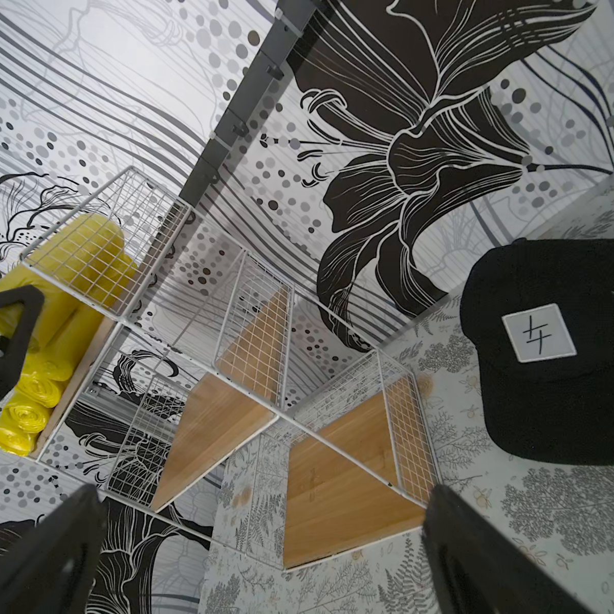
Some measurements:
What side-to-side motion aligns the claw with the black cap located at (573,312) in cm?
Answer:
Right by 28.4 cm
What distance is the yellow roll located at (24,410) from the robot's fingertips in cm?
Answer:
38.1 cm
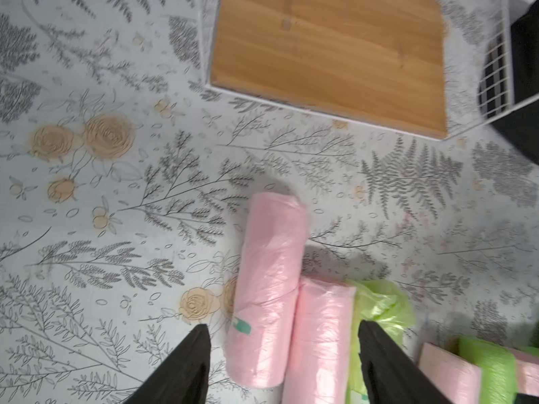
What side-to-side motion aligns the claw with the green roll located at (488,355) in cm?
Answer:
Right by 21.0 cm
What distance is the teal sticker located at (241,324) from the robot's fingertips in cm?
Answer:
9.7 cm
